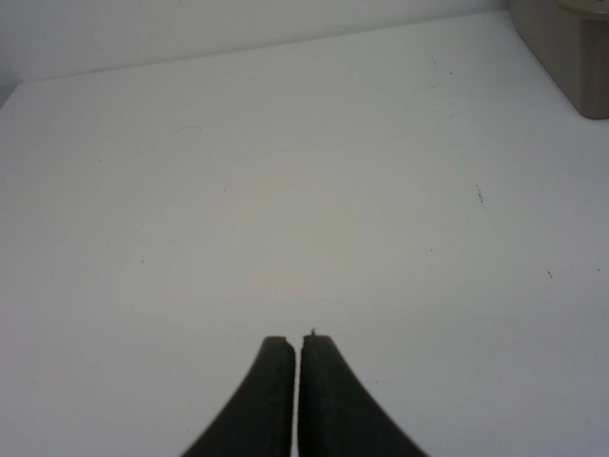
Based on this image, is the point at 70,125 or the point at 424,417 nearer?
the point at 424,417

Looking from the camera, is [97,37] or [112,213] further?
[97,37]

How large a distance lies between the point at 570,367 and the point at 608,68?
20.5 cm

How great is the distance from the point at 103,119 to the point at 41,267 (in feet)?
0.594

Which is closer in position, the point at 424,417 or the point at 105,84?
the point at 424,417

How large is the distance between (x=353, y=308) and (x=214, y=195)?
14.1cm

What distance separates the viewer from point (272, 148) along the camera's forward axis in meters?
0.429

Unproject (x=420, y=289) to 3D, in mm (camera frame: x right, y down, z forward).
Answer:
(62, 33, 311)

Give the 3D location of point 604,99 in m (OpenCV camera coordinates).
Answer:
(0.198, -0.085, 0.388)

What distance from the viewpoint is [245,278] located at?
0.333 m

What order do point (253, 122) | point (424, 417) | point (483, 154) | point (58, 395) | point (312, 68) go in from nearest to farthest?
1. point (424, 417)
2. point (58, 395)
3. point (483, 154)
4. point (253, 122)
5. point (312, 68)

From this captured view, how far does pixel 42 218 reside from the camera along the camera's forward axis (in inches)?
15.81

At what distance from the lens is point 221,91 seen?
50.6cm

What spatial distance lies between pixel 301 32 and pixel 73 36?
21.7 cm

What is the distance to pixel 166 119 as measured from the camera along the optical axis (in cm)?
48.3

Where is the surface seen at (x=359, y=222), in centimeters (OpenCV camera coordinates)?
(3.4, -0.4, 35.8)

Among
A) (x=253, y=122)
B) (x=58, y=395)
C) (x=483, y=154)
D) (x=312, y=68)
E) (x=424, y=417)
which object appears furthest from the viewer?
(x=312, y=68)

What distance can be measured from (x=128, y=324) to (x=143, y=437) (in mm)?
72

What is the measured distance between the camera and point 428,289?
0.311 meters

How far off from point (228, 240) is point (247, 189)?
0.051 m

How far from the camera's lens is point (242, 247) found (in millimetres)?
353

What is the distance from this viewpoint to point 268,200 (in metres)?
0.384

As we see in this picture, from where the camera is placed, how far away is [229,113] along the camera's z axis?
0.475 metres
